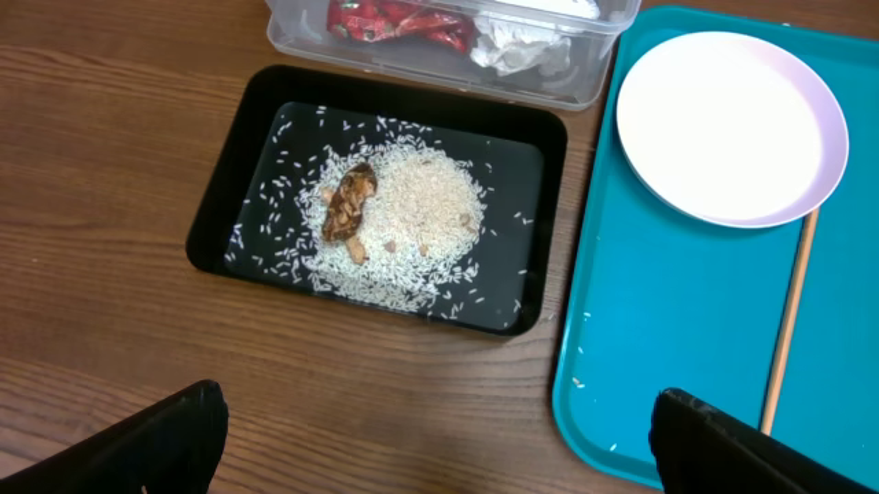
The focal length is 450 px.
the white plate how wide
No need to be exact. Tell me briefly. Around 18 centimetres across.
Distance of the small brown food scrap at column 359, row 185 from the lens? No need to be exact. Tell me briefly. It's about 37 centimetres away.
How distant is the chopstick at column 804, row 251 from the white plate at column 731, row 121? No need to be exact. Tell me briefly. 12 centimetres or so.
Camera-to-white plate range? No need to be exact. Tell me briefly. Approximately 39 centimetres.
